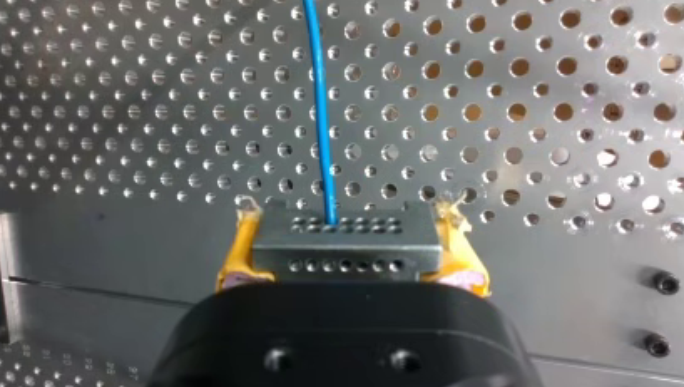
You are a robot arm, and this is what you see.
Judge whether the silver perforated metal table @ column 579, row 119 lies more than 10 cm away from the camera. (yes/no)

yes

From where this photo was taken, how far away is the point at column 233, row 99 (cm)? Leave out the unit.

28.9

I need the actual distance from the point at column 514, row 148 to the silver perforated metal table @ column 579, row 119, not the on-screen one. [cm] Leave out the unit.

3.0

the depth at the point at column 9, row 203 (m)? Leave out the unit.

0.362

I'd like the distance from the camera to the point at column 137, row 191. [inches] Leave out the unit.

12.7

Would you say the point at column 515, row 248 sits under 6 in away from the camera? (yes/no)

no

